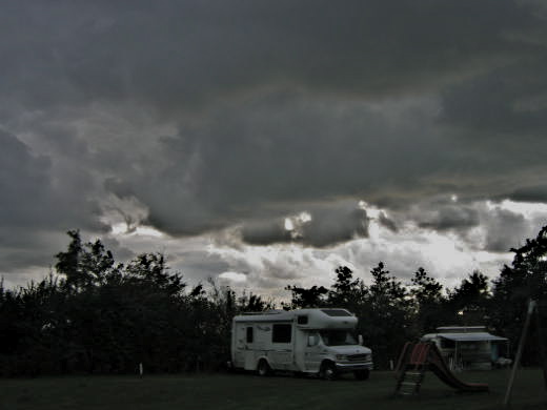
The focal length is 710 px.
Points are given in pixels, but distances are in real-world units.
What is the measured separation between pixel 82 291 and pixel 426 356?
1838cm

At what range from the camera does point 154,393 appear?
20.9 metres

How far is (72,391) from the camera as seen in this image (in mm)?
21591

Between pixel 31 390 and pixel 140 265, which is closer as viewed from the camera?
pixel 31 390

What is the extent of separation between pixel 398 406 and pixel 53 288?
69.0ft

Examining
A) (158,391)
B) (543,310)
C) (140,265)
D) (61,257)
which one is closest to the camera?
(158,391)

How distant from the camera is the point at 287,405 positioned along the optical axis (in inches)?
695

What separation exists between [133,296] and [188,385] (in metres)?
10.1

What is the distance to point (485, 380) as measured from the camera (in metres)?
28.5

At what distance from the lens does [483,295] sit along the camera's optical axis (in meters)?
65.5

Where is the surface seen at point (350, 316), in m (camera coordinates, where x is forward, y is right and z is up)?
(28.25, 3.10, -4.49)

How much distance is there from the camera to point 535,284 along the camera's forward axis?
50197 millimetres

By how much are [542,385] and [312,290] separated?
49576mm

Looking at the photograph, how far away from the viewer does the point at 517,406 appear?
16.4 metres

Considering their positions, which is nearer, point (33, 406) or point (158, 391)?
point (33, 406)

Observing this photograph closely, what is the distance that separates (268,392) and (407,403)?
514cm

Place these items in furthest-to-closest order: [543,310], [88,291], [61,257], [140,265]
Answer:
[61,257], [140,265], [543,310], [88,291]

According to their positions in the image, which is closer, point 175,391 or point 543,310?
point 175,391

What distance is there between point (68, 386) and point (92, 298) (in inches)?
351

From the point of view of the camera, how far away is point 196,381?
1067 inches

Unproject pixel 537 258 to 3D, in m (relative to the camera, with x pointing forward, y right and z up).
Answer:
(60.93, 22.86, -4.62)

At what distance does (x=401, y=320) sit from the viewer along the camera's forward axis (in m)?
40.9

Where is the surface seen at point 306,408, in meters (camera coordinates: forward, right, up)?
(16.84, 0.79, -4.85)
